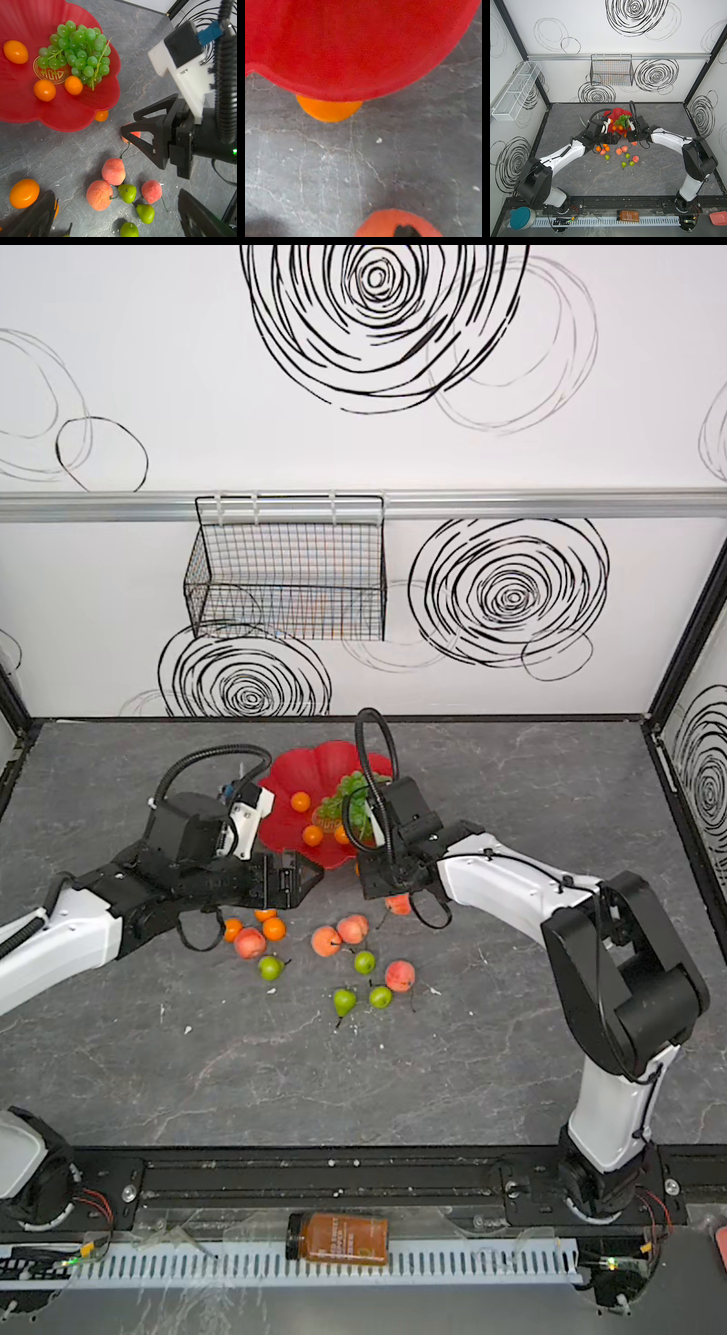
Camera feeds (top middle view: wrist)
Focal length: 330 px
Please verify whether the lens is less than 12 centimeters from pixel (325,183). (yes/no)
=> no
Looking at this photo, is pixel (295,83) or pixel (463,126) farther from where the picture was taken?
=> pixel (463,126)
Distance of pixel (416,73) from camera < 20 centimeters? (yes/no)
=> yes
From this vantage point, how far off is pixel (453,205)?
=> 16.8 centimeters
